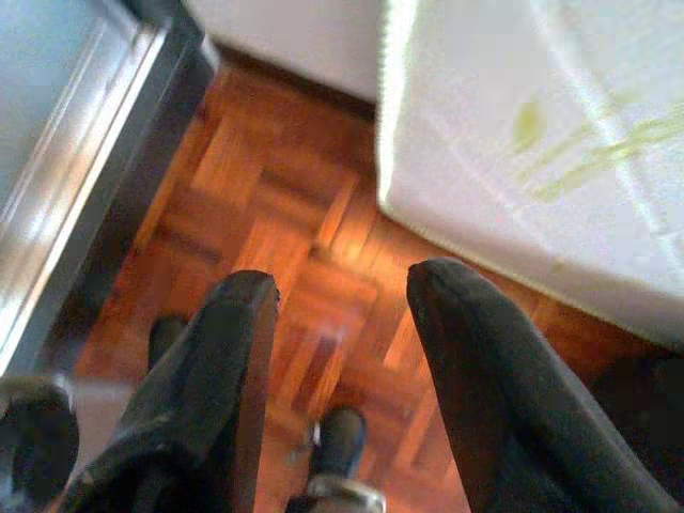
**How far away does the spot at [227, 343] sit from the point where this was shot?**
6.7cm from the camera.

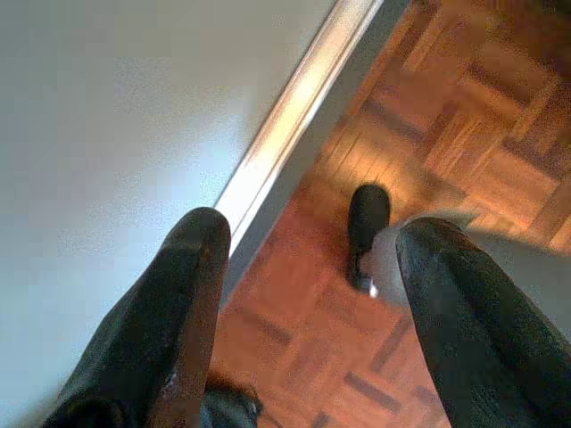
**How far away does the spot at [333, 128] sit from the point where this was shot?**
61.3cm from the camera.

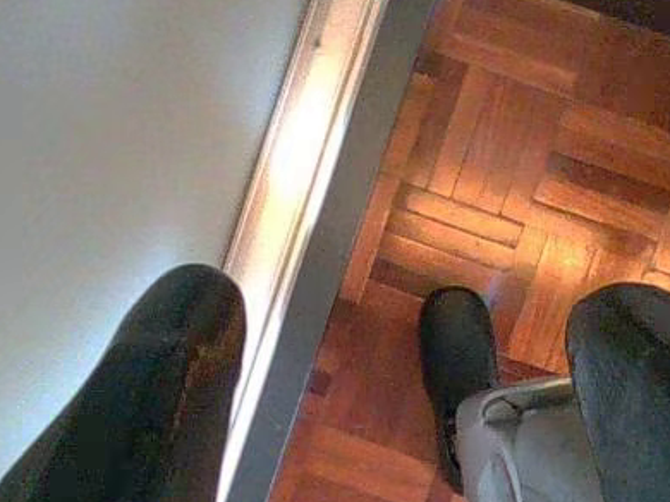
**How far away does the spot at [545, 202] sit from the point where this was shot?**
65.0cm from the camera.

